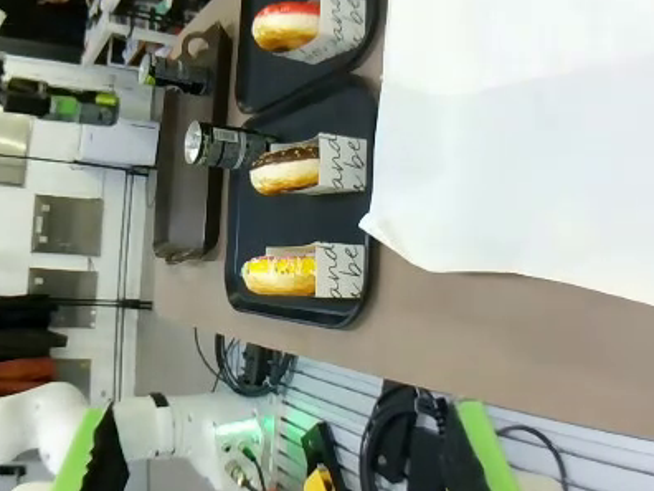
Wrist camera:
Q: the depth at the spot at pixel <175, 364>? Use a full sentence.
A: The camera sees the spot at pixel <175, 364> at a depth of 3232 mm.
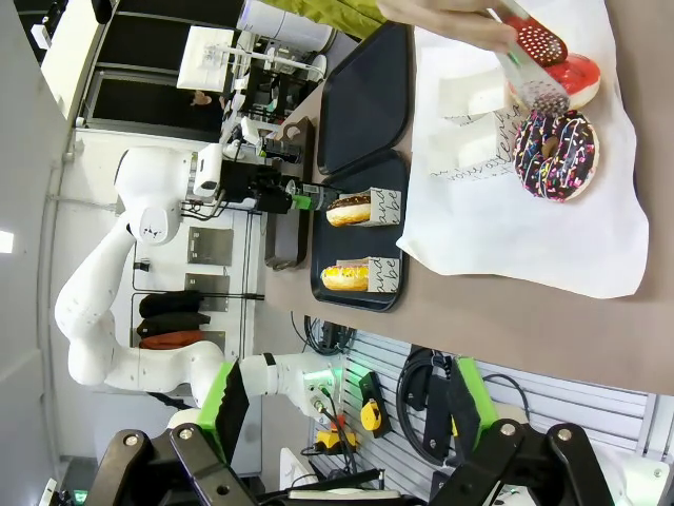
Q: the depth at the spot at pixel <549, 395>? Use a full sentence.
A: The camera sees the spot at pixel <549, 395> at a depth of 442 mm.
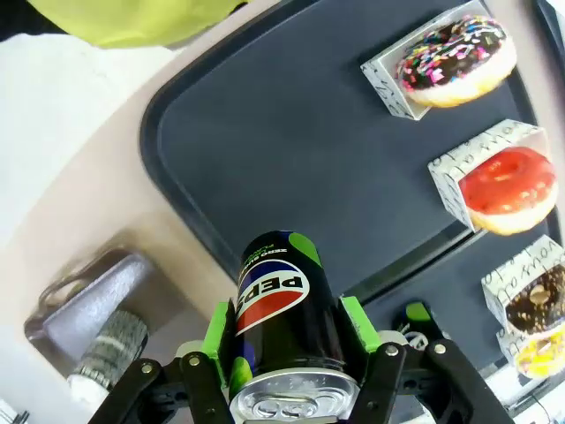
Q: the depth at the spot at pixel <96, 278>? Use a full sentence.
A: The camera sees the spot at pixel <96, 278> at a depth of 302 mm.
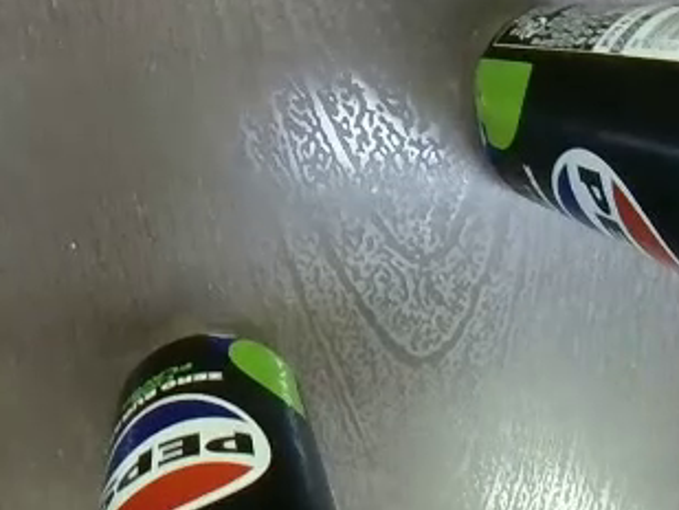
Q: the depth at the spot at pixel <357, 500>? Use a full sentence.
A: The camera sees the spot at pixel <357, 500> at a depth of 237 mm.
